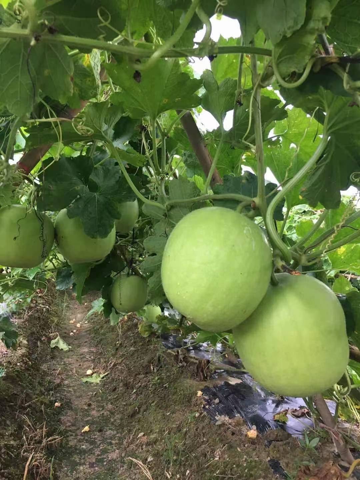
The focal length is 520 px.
Please determine how far apart the large round melon at 216,267 and the green vine at 285,191 are. Tell me briefly. Answer: Somewhere around 18.3 cm.
would the large round melon at 216,267 be more than 7 cm across
(yes/no) Answer: Yes
How far should the jaws open to grab the green vine at 285,191? Tell me briefly. Answer: Around 1.1 cm, I'd say.
